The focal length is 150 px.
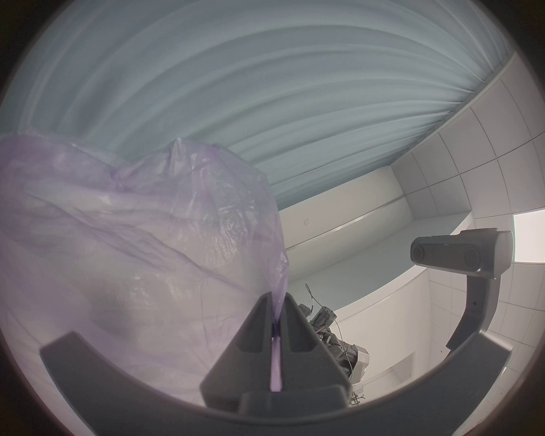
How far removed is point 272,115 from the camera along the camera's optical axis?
48.6 centimetres

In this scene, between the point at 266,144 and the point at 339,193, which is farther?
the point at 339,193

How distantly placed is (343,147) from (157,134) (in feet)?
3.33

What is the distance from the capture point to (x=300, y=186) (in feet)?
4.47

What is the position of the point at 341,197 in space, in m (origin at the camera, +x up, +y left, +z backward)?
(0.304, -1.014, -2.043)

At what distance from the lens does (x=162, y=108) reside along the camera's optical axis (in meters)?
0.29

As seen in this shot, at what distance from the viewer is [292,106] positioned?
464mm

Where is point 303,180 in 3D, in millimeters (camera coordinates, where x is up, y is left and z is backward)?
(329, -271, -1247)

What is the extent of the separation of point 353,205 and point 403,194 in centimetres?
97.5

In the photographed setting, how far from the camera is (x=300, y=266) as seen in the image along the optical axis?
216.4 centimetres

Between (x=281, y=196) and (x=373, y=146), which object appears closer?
(x=373, y=146)

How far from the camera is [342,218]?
206.8cm

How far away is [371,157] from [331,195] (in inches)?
34.49

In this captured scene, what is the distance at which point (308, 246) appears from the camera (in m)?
2.14

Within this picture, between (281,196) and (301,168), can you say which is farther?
(281,196)

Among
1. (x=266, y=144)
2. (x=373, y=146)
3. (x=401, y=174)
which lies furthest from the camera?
(x=401, y=174)

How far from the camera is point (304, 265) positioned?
2.16 m

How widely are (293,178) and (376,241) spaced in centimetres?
187.3

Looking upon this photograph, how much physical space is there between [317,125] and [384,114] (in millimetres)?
468

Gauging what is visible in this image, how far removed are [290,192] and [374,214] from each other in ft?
5.06

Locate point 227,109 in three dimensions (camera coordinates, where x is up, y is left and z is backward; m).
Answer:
(0.314, 0.132, -0.354)

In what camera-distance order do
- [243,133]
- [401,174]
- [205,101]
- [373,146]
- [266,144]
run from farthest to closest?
[401,174] > [373,146] > [266,144] > [243,133] > [205,101]

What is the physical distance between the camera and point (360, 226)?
6.722 feet
